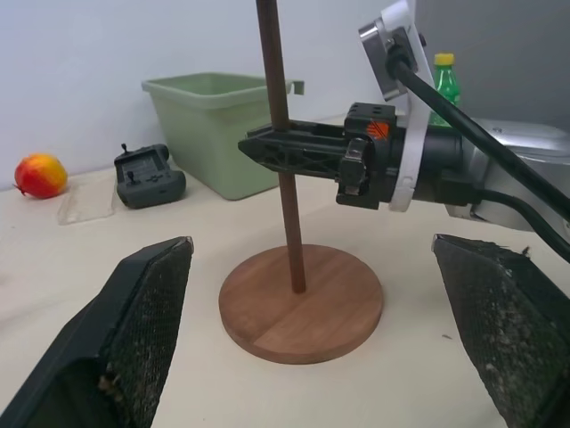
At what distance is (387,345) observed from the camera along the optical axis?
26.4 centimetres

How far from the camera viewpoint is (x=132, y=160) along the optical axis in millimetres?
607

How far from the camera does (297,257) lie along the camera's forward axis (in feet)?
0.93

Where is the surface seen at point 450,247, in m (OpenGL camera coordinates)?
(0.044, -0.009, -0.093)

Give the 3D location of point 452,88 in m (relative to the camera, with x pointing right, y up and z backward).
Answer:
(0.287, 0.215, -0.593)

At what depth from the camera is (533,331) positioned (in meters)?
0.06

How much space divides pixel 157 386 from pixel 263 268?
0.27m

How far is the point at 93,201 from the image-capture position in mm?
538

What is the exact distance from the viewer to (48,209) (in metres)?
0.53

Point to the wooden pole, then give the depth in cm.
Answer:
[285,191], 24.4 cm

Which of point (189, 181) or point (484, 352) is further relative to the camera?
point (189, 181)

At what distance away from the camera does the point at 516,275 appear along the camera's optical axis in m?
0.07

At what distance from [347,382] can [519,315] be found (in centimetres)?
19.8

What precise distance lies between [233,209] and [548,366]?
0.44 meters

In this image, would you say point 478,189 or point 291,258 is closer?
point 478,189

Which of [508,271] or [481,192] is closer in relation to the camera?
[508,271]

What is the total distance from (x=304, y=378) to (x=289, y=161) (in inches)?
5.88

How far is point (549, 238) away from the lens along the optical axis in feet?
0.57
